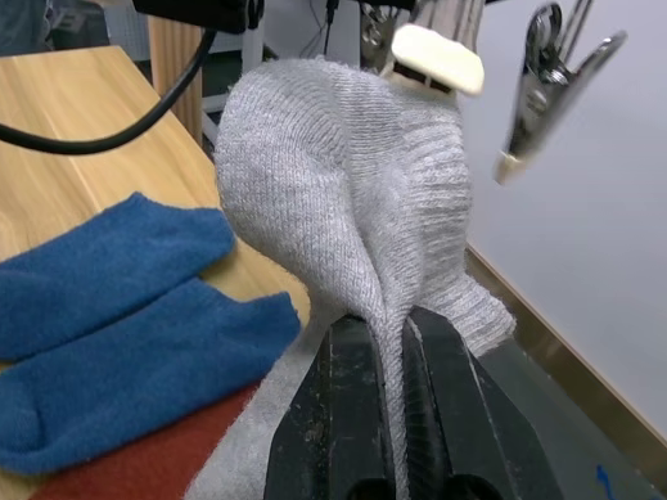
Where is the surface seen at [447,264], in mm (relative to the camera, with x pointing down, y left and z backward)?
(3, -25, -108)

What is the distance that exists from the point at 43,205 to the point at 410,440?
0.378 meters

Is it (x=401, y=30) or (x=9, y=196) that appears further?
(x=9, y=196)

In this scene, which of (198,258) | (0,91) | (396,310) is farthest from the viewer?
(0,91)

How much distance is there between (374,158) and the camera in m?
0.110

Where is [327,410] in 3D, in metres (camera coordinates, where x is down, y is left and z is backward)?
(0.022, 0.001, -0.067)

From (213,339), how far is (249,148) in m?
0.216

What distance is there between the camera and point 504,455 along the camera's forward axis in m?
0.061

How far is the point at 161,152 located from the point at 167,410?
0.817 ft

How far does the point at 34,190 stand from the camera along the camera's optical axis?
0.378 metres

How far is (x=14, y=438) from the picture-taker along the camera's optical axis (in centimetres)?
22.5

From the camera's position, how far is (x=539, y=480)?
59mm

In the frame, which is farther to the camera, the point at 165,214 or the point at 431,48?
the point at 165,214

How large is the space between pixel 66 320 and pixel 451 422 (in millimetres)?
283

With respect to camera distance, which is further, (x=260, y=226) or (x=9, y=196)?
(x=9, y=196)

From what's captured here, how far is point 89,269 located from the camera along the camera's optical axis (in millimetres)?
319

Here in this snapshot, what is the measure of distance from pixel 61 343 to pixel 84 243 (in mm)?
81

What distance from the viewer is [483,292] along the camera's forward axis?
0.113m

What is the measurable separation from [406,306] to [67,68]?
1.748 feet

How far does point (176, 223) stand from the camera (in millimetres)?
363

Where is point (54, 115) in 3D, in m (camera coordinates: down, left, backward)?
(-0.119, 0.247, -0.446)

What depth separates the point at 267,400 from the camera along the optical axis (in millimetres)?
113

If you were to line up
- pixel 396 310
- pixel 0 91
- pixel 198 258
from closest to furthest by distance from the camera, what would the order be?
pixel 396 310 < pixel 198 258 < pixel 0 91
